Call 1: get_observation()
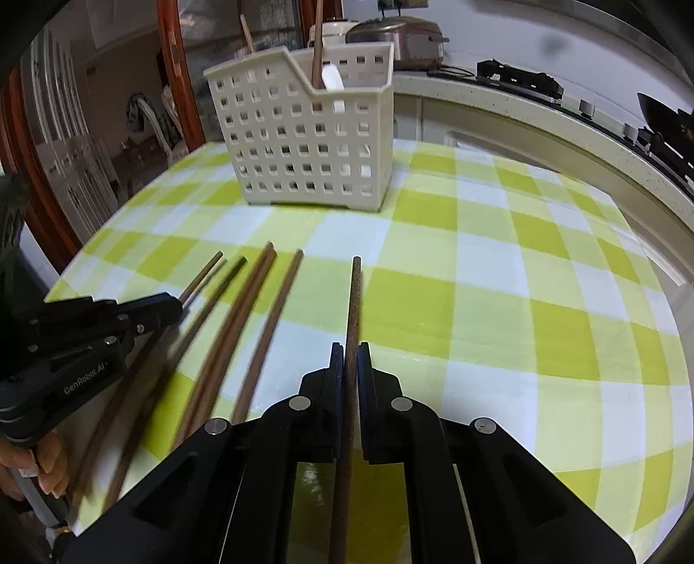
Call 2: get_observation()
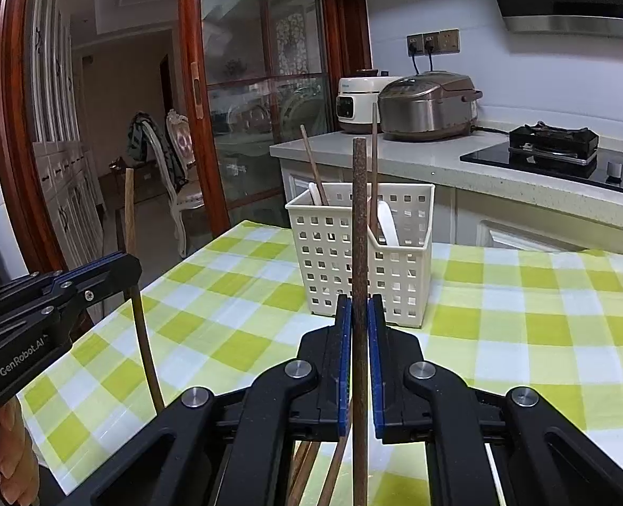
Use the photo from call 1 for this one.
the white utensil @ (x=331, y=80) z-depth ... 7.3 inches.
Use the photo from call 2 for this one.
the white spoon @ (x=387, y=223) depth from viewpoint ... 14.3 inches.
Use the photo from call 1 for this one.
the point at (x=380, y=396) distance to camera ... 3.2 inches.
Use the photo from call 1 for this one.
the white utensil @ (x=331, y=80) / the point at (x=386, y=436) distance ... 10.0 inches.
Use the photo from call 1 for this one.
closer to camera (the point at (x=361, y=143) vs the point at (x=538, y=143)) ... The point at (x=361, y=143).
